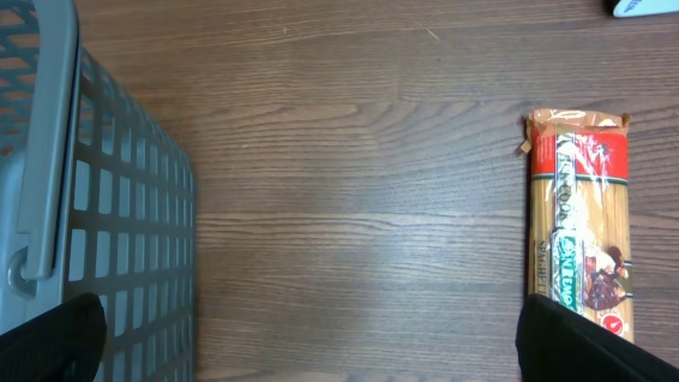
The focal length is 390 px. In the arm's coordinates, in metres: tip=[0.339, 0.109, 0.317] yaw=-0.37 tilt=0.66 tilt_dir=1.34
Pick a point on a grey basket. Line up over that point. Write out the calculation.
Grey basket: pixel (56, 181)
Spot straight below the gripper: (337, 271)
Error right in the picture ≈ -0.106 m
Error up in the picture ≈ 0.043 m
Picture right, in the arm's axes = (cos(yaw), sin(yaw)) = (cos(-0.37), sin(-0.37)) = (0.932, -0.362)
Picture up, in the arm's axes = (-sin(yaw), cos(yaw)) = (0.362, 0.932)
Move = error right · picture right + error up · picture up = -0.106 · (0.932, -0.362) + 0.043 · (0.362, 0.932) = (-0.083, 0.078) m
New position = tip + move = (0.339, 0.109) + (-0.083, 0.078) = (0.256, 0.187) m
Distance to move = √((-0.083)² + 0.078²) = 0.114 m
Lined up before the move (within 0.02 m)? 0.114 ≥ 0.02, so no
